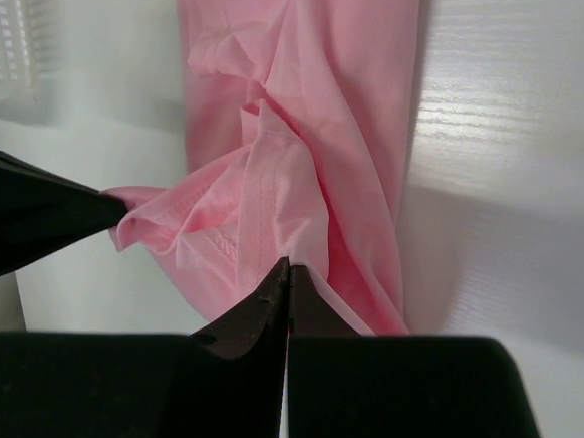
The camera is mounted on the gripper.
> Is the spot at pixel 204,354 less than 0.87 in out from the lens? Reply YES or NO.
NO
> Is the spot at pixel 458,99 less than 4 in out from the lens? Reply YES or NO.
NO
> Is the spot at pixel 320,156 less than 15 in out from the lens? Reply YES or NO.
YES
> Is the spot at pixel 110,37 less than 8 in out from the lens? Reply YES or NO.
NO
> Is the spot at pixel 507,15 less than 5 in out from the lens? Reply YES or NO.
NO
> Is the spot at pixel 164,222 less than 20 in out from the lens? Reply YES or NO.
YES
